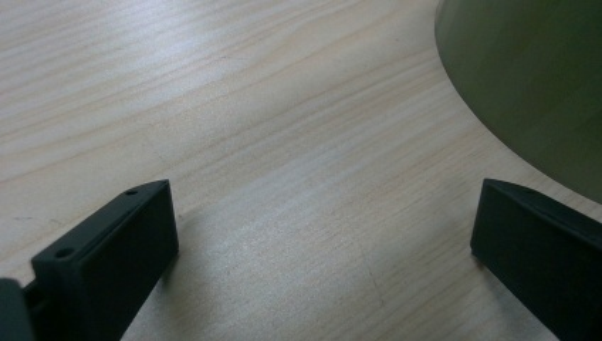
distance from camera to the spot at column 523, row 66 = 9.8 centimetres.
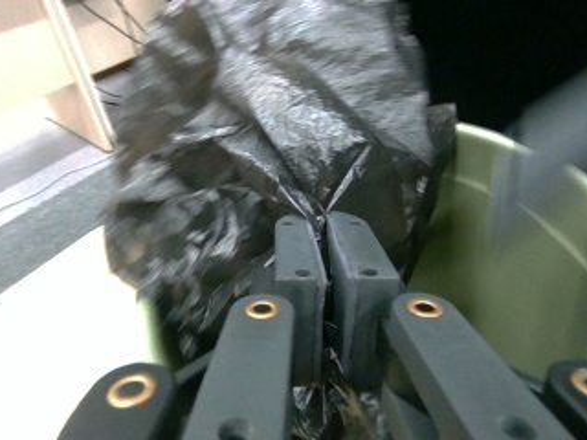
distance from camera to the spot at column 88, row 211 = 144.1 centimetres.
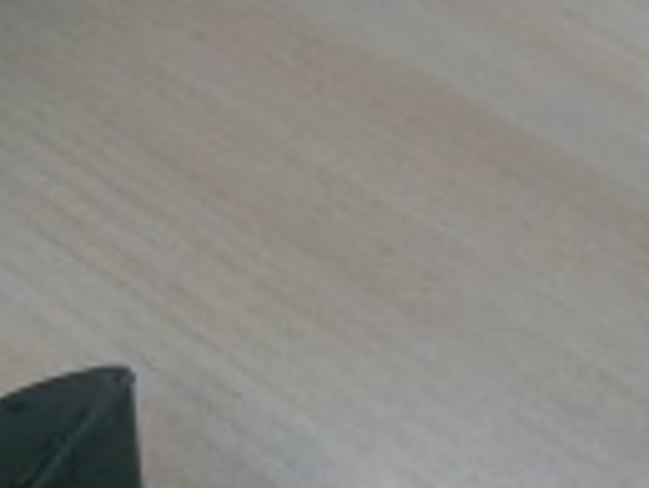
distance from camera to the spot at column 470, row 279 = 14.6 centimetres.
